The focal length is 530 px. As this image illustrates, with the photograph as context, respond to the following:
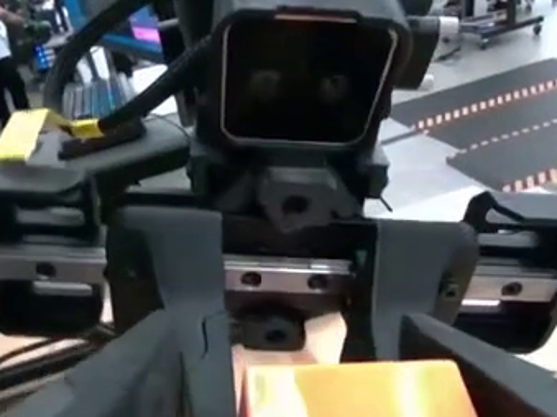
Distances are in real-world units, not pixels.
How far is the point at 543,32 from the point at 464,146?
7.848 feet

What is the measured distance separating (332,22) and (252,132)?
0.038m

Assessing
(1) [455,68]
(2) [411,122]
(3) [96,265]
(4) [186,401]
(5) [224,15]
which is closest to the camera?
(4) [186,401]

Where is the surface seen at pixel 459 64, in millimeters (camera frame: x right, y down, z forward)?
(1419, -1128, 4386)

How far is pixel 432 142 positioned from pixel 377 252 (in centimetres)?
318.0

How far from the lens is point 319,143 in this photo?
6.42 inches

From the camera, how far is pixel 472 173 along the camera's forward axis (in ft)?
9.088

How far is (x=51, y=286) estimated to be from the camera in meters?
0.176

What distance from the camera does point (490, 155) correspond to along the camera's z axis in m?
2.932

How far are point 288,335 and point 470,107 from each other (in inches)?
144.59

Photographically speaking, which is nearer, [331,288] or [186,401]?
[186,401]

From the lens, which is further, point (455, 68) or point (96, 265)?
point (455, 68)

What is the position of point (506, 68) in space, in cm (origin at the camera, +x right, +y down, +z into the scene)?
(168.5, -103.5, 412.9)

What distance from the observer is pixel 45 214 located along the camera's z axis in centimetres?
15.8

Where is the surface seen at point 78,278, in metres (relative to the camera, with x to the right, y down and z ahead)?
(-0.062, 0.022, 0.160)

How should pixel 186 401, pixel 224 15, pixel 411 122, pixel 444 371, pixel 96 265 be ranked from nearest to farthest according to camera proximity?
1. pixel 444 371
2. pixel 186 401
3. pixel 224 15
4. pixel 96 265
5. pixel 411 122

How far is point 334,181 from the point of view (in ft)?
0.533

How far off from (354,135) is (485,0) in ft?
17.688

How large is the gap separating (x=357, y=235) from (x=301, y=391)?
0.314 feet

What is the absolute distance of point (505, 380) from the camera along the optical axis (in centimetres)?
7.5

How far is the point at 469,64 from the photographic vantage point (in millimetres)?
4332

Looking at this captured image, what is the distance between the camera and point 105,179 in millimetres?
864

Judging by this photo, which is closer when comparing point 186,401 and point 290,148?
point 186,401
